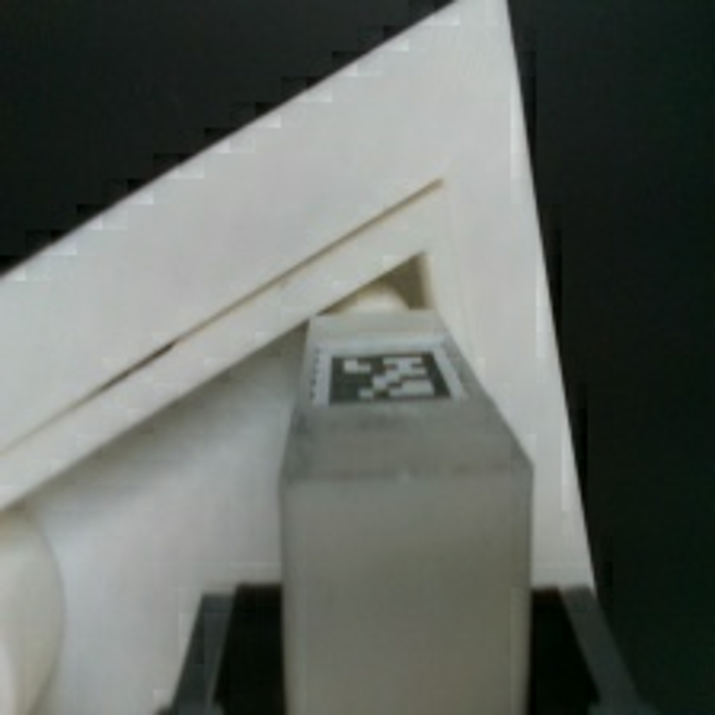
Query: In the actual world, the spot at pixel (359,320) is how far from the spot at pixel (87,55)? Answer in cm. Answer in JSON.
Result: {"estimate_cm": 9}
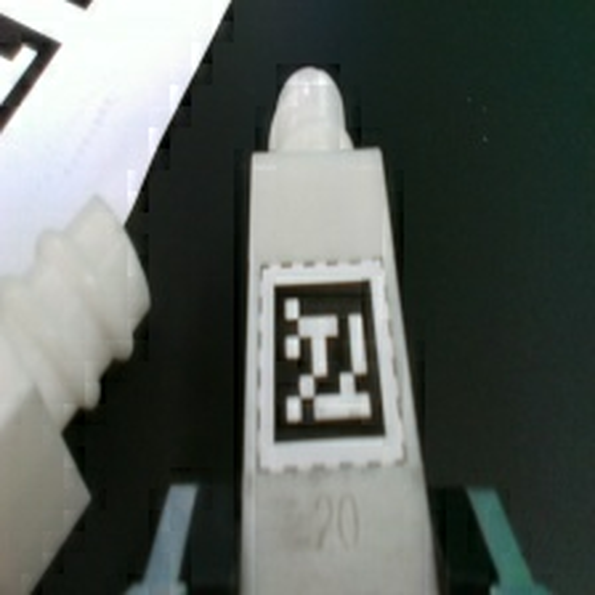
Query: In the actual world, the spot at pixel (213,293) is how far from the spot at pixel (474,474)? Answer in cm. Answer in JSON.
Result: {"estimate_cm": 7}
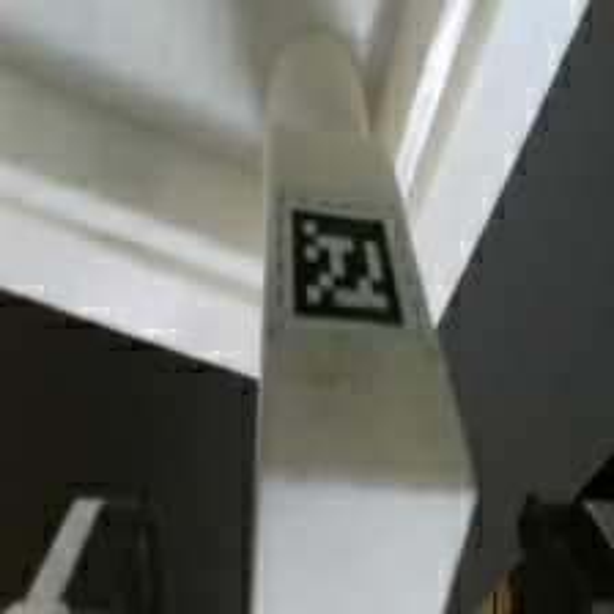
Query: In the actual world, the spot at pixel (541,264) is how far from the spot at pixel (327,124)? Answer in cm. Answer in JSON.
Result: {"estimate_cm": 10}
